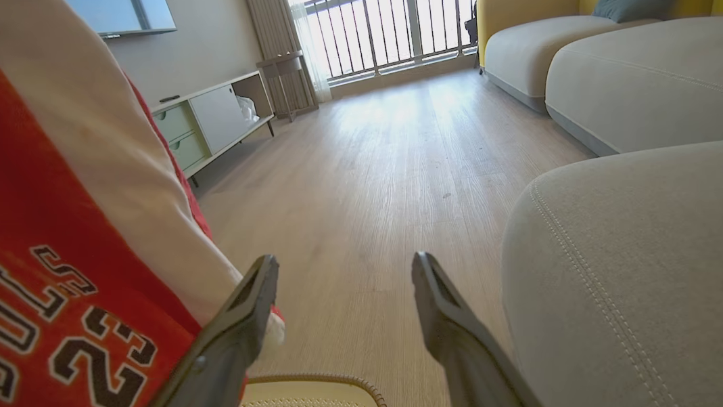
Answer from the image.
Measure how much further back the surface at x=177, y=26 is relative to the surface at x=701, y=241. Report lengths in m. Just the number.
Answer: 1.87
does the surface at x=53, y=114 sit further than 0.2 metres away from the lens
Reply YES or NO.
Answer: NO
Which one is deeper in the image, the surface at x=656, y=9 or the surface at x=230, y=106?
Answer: surface at x=230, y=106
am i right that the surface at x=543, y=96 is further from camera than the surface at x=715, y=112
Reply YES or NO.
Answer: YES
